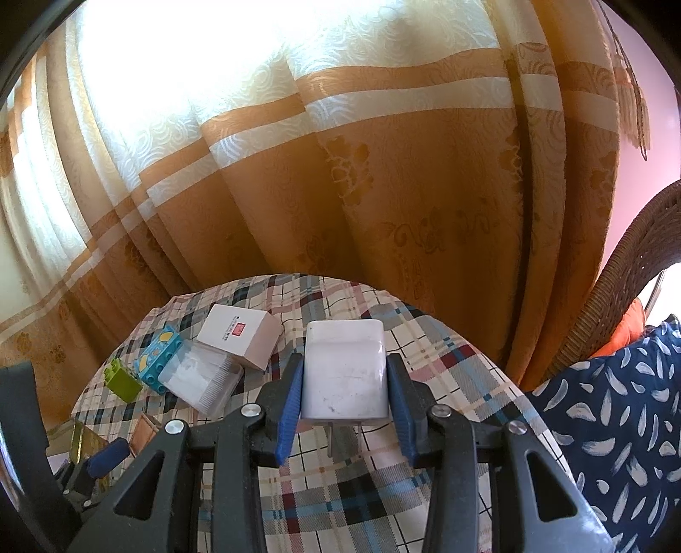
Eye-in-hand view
Which is nearest the camera out of the spot at 464,399 and the spot at 304,328? spot at 464,399
Give a pixel on a white plug adapter, and its distance along the optical axis in cm. (Use "not visible" if it's out of view.) 344,374, 10.7 centimetres
Guess how far the spot at 217,199 is from the lens. Report lengths in cm. Leave out the unit. 36.5
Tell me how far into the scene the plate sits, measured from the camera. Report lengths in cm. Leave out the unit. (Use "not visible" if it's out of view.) not visible
